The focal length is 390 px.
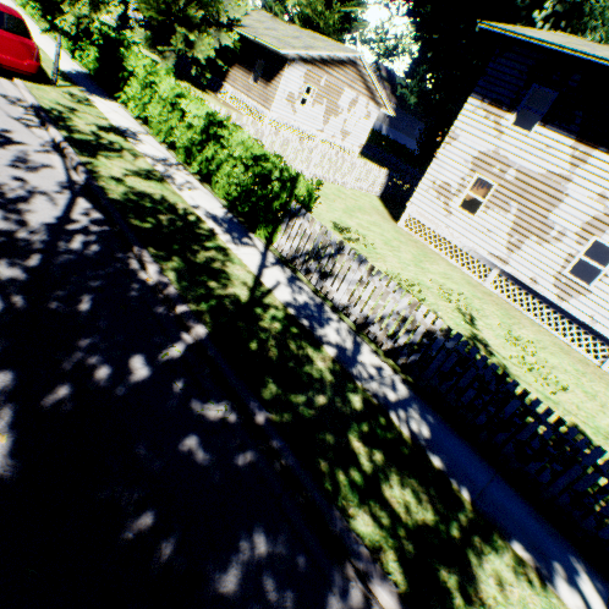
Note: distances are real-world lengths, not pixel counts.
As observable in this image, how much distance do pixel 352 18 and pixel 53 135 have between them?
1236 inches

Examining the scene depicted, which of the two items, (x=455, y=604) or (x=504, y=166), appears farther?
(x=504, y=166)

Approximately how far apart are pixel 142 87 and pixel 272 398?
13069 millimetres

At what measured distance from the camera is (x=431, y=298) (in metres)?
11.8

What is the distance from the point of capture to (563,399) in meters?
9.74

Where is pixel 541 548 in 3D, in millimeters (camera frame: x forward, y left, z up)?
(4974, -3101, -3194)

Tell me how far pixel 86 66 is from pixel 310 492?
802 inches

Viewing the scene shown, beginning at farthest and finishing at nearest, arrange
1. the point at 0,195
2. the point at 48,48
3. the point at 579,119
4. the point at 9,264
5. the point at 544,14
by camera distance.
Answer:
the point at 544,14
the point at 48,48
the point at 579,119
the point at 0,195
the point at 9,264

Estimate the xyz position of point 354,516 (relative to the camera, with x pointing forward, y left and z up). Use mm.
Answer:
(4204, -546, -2315)

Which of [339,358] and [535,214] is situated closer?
[339,358]

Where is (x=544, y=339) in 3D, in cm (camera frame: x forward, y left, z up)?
(1355, -849, -124)

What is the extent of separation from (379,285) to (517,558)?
4.73 m

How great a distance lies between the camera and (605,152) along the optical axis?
13094 mm

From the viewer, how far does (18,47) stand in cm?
1141

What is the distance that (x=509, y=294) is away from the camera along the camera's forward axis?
1706cm

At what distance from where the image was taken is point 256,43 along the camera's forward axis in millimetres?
26521

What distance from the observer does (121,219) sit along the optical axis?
7.53m

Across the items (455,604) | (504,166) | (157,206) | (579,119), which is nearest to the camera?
(455,604)

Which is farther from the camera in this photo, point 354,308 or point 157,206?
point 157,206

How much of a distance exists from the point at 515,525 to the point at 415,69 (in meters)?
71.5

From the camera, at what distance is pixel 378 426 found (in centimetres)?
564

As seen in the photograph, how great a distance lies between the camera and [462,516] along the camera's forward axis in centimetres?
486

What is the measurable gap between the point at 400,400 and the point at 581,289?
11.3 metres
